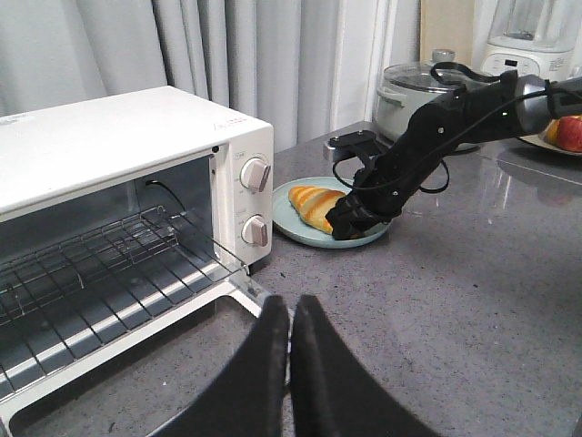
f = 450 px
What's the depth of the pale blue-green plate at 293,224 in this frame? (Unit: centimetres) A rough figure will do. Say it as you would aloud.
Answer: sixty-seven centimetres
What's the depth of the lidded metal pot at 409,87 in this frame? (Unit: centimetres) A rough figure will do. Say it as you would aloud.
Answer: ninety centimetres
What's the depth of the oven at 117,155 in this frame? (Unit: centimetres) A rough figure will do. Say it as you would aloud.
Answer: forty centimetres
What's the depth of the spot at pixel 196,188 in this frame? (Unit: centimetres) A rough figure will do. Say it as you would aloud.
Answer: fifty-two centimetres
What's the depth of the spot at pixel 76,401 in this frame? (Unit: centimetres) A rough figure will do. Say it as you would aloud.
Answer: forty-one centimetres
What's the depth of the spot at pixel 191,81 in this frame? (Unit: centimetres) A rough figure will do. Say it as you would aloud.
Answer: seventy-three centimetres
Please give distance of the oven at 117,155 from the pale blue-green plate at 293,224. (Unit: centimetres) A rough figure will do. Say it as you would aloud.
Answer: thirty-two centimetres
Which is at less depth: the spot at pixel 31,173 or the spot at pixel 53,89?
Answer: the spot at pixel 31,173
